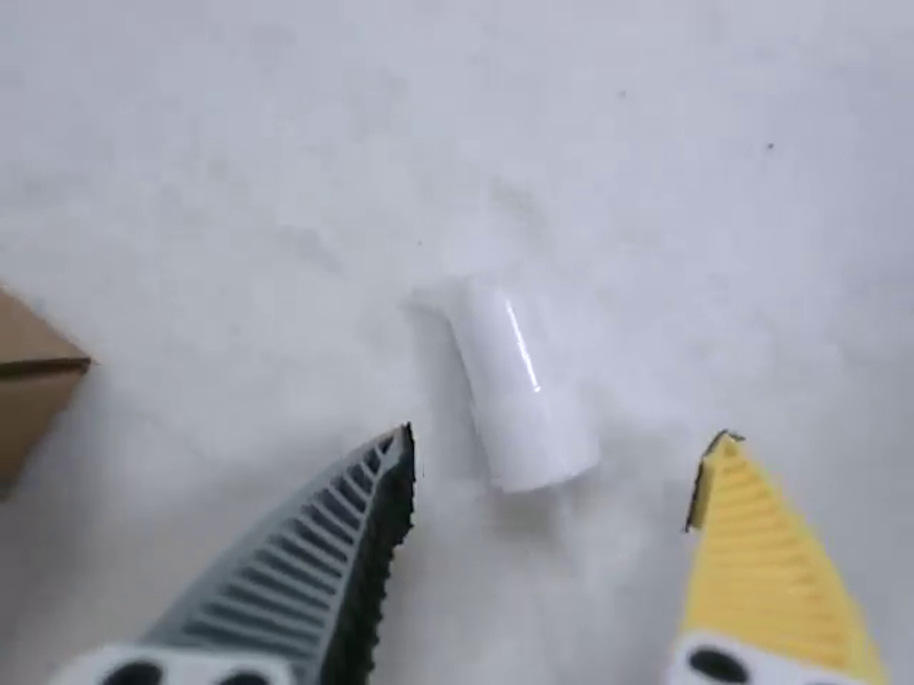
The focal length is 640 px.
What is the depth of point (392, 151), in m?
0.149
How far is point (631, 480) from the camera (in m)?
0.154
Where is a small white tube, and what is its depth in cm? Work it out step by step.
Pixel: (537, 441)
Edges: (493, 283), (550, 484)
Apparent size = sqrt((550 - 493)^2 + (484 - 283)^2) = 209 px
Actual size: about 4.6 cm
Depth = focal length * actual size / apparent size = 640 * 4.6 / 209 = 14.1 cm
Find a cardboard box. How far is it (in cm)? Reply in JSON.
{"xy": [43, 367], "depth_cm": 13.8}
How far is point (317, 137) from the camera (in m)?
0.149
